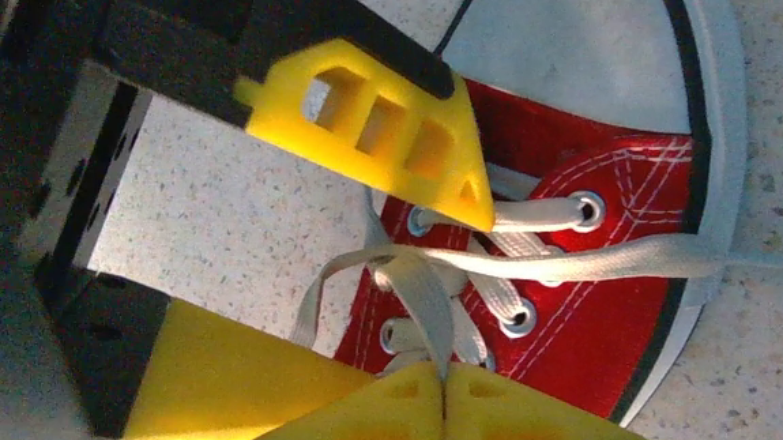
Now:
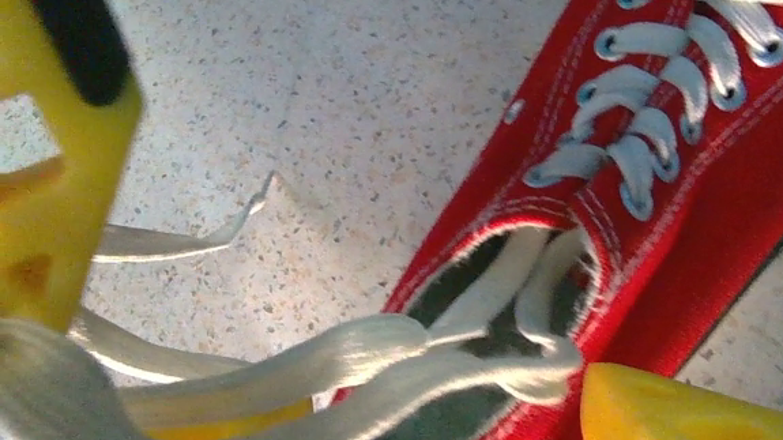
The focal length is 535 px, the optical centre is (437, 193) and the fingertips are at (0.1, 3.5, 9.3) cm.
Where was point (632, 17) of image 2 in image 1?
[419, 242]
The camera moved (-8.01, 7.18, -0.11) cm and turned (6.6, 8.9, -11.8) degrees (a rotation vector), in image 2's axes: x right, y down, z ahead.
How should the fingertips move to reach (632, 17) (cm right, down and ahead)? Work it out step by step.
In image 1: (419, 242)
Lens distortion: small
With the camera's turn undone = (419, 242) rotated by (-6.6, -8.9, 11.8) degrees = (318, 293)
Disparity in x = 318 − 632 = -314 px
Pixels from centre = 318 − 437 = -119 px
Depth = (focal length × move right − pixels from centre × move ahead) ÷ disparity = (535 × (-8.01) − (-119) × (-0.11)) ÷ (-314) = (-4285.35 − 13.09) ÷ (-314) = -4298.44 ÷ (-314) = 13.7 cm
Right of the camera = (x − centre x) × depth ÷ focal length = (632 − 437) × 13.7 ÷ 535 = 5.0 cm
Down from the camera = (y − centre y) × depth ÷ focal length = (17 − 193) × 13.7 ÷ 535 = -4.5 cm
From the fingertips = (right, down, depth) − fingertips = (5.0, -4.5, 13.7) − (0.1, 3.5, 9.3) = (4.9, -8.0, 4.4) cm
If I closed now, would that point be between the fingertips? no
